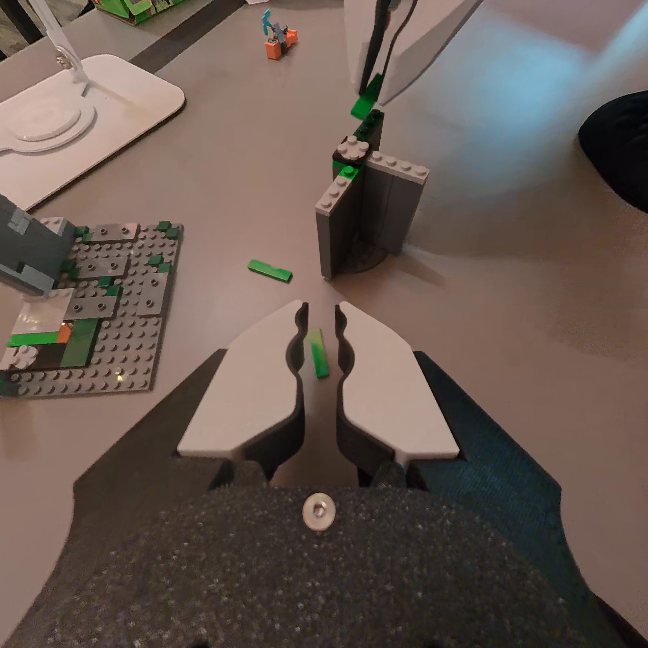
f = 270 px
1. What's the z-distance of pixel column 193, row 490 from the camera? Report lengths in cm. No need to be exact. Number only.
5
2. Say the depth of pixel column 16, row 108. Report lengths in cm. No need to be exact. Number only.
28
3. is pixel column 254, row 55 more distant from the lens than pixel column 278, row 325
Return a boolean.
true
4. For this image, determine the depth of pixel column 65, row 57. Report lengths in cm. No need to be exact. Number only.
27
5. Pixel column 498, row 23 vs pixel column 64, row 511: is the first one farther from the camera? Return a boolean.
true
